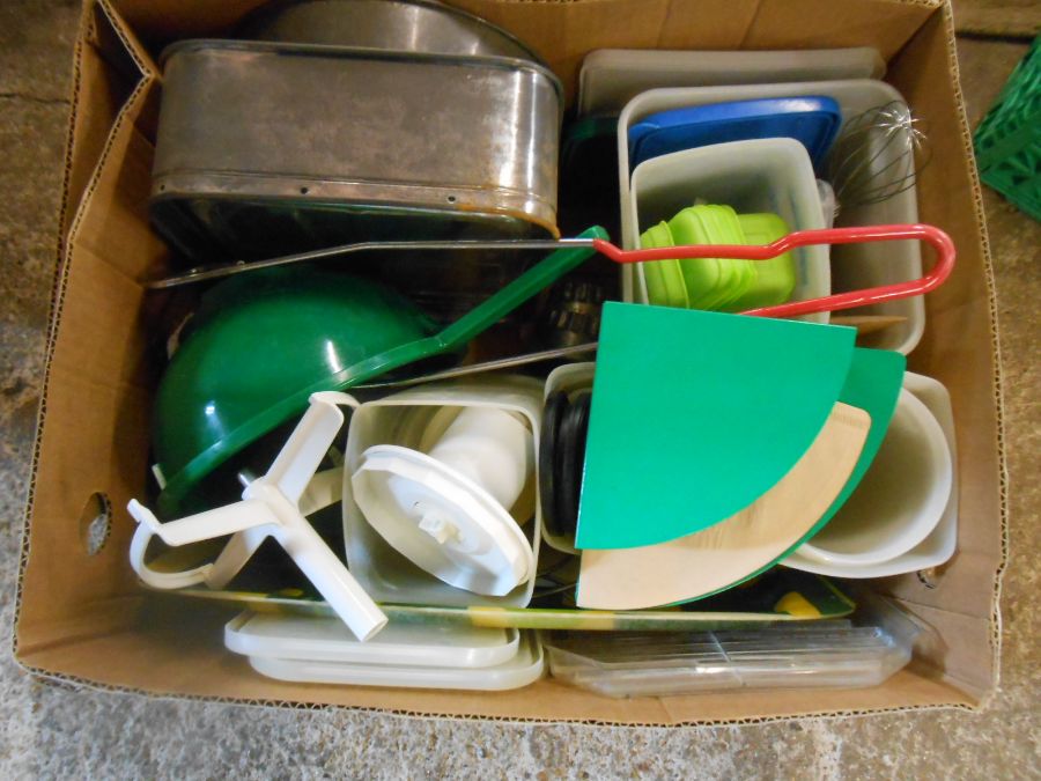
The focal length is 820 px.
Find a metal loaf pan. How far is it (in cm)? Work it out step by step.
Location: (348, 148)
Opposite edges: (157, 152), (556, 145)
Size in pixels = sqrt((556 - 157)**2 + (152 - 145)**2) = 399 px
Real size ~ 19.6 cm
Depth = focal length * real size / size in pixels = 820 * 19.6 / 399 = 40.3 cm
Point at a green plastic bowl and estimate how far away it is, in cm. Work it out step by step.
Location: (298, 359)
Opposite edges: (153, 421), (597, 227)
Size in pixels = sqrt((597 - 153)**2 + (421 - 227)**2) = 485 px
Real size ~ 25.4 cm
Depth = focal length * real size / size in pixels = 820 * 25.4 / 485 = 42.9 cm
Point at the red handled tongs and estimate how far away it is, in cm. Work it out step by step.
Location: (661, 253)
Opposite edges: (152, 282), (950, 259)
Size in pixels = sqrt((950 - 152)**2 + (282 - 259)**2) = 798 px
Real size ~ 38.8 cm
Depth = focal length * real size / size in pixels = 820 * 38.8 / 798 = 39.9 cm
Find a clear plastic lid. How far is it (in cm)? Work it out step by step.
Location: (731, 656)
Opposite edges: (551, 667), (908, 649)
Size in pixels = sqrt((908 - 551)**2 + (667 - 649)**2) = 357 px
Real size ~ 19.8 cm
Depth = focal length * real size / size in pixels = 820 * 19.8 / 357 = 45.5 cm
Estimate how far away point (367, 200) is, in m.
0.401
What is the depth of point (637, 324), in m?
0.362
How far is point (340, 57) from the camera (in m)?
0.397
